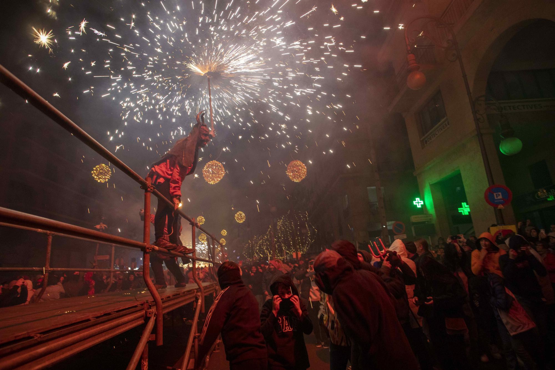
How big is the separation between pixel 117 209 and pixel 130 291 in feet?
101

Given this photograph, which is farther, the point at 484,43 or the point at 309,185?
the point at 309,185

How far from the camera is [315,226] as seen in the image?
46.3 meters

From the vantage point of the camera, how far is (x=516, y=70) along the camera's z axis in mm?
14172

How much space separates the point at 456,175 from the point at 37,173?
86.7 ft

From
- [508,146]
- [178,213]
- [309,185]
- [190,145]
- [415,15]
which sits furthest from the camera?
[309,185]

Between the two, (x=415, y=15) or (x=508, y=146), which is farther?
(x=415, y=15)

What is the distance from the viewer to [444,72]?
46.2 feet

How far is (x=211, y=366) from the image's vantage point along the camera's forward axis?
5.32 metres

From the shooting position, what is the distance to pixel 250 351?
2.78 metres

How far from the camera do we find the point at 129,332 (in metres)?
3.68

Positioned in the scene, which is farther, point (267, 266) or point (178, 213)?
point (267, 266)

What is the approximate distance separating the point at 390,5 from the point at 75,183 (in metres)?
27.3

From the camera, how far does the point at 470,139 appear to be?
12242mm

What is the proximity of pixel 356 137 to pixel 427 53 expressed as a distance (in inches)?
560

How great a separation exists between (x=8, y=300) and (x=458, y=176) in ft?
59.4

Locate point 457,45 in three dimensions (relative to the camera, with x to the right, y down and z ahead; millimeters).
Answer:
(5995, -4666, 9953)

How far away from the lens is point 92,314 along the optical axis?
1695mm

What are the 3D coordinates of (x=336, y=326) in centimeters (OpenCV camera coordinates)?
(76, 181, 382)

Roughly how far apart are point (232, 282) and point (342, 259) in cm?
129

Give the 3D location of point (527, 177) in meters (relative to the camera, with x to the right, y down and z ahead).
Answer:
(13.31, -0.40, 15.87)

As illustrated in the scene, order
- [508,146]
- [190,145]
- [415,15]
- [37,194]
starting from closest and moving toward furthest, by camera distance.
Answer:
1. [190,145]
2. [508,146]
3. [415,15]
4. [37,194]

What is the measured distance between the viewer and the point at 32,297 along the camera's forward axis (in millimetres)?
7188
